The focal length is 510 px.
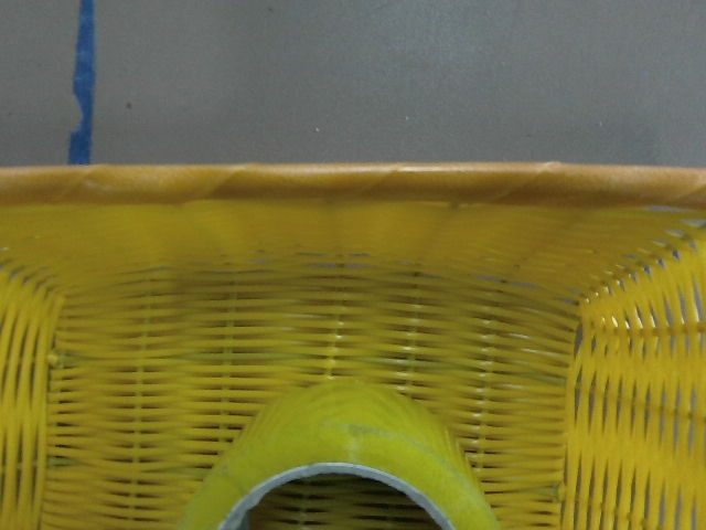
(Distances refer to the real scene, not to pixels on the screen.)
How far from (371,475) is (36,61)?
0.732ft

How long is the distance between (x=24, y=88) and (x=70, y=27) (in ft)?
0.11

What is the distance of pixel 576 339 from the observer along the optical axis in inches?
7.93

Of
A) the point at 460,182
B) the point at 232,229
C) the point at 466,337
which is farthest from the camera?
the point at 466,337

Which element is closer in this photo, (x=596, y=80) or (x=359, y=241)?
(x=359, y=241)

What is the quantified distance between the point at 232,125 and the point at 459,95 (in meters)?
0.10

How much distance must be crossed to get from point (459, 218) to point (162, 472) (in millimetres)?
153

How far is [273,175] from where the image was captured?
14.8 cm

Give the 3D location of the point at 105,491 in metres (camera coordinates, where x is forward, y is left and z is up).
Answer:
(0.206, 0.101, -0.093)

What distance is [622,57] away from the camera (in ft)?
0.70

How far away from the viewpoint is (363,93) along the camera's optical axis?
217 mm

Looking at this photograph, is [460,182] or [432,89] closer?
[460,182]

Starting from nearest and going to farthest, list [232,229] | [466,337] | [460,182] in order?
1. [460,182]
2. [232,229]
3. [466,337]

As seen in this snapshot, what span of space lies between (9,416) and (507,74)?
9.47 inches

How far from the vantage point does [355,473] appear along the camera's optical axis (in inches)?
6.04

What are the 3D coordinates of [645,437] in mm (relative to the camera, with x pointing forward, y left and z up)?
(176, -101, -60)

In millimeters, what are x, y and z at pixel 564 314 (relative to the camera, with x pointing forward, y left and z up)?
(202, -83, -20)

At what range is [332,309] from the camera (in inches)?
8.04

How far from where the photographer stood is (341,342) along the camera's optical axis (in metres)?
0.21

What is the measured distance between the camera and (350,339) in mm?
204

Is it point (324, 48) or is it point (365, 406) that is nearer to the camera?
point (365, 406)

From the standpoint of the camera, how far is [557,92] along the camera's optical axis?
8.39 inches
